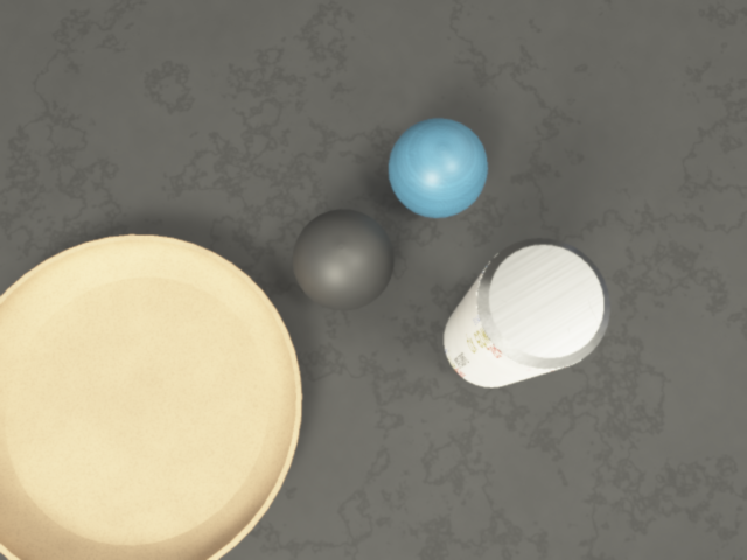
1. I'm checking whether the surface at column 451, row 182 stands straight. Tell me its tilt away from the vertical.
Approximately 52 degrees.
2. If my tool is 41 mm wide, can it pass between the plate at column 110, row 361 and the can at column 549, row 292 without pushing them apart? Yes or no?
Yes.
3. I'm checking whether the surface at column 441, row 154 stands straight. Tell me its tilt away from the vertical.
Approximately 83 degrees.
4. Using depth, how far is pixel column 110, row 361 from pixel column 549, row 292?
Approximately 258 mm.
